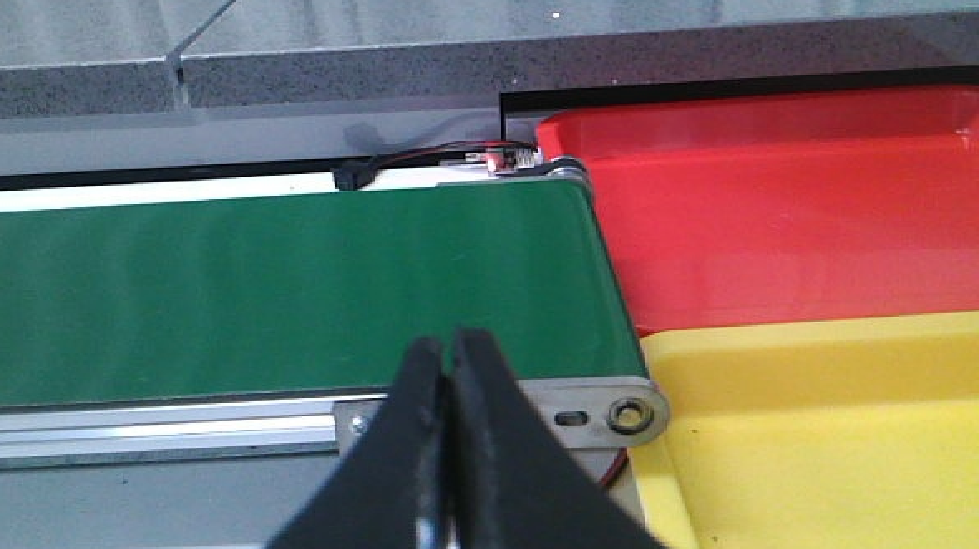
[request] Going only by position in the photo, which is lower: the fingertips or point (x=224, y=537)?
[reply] Point (x=224, y=537)
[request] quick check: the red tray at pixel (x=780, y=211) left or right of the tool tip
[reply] Right
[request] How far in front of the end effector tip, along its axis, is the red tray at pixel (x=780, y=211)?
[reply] 35.3 cm
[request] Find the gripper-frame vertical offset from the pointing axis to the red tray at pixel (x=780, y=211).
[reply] 12.2 cm down
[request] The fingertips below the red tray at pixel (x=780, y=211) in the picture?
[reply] Yes
